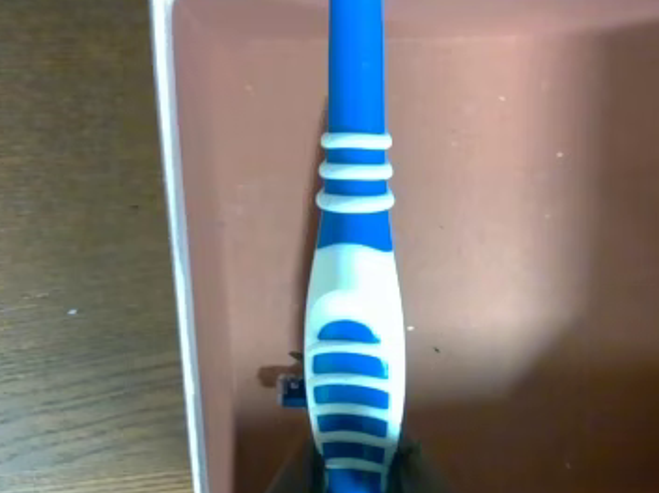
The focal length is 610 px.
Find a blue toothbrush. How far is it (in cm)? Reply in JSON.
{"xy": [351, 310], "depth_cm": 8.2}
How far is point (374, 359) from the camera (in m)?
0.083
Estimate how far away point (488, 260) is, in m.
0.239
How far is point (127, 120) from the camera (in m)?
0.212
